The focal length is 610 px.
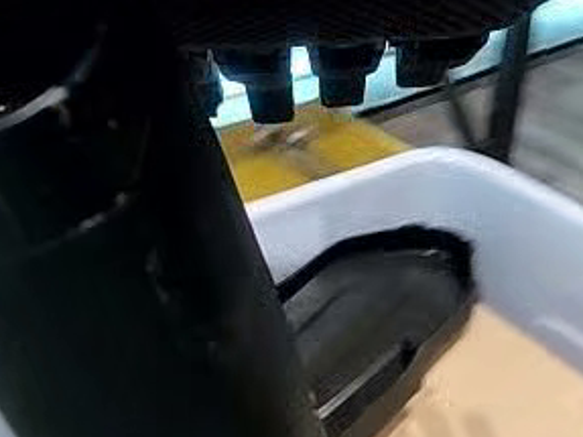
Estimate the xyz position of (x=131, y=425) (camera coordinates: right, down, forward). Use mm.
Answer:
(-20, 25, 73)

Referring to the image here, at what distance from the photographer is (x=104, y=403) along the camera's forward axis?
0.231 feet

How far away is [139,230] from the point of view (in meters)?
0.064

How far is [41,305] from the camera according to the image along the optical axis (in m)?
0.063

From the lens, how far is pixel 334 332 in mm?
421

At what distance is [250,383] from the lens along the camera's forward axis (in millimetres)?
79

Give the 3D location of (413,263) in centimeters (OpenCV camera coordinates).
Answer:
(9.4, 3.5, 47.0)

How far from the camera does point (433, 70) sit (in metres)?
0.126

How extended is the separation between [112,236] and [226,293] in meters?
0.018

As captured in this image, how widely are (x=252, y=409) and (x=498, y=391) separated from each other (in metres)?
0.348

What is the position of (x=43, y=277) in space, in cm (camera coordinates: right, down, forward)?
(-2.5, 0.6, 6.1)

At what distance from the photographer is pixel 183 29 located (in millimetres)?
70

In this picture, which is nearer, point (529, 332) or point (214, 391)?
point (214, 391)

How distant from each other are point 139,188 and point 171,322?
0.056ft

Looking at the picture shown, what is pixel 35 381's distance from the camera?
0.067 metres

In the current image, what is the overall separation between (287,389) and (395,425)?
12.30 inches

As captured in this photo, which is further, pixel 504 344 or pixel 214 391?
pixel 504 344

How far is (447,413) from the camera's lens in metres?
0.376

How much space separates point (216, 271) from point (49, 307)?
19mm
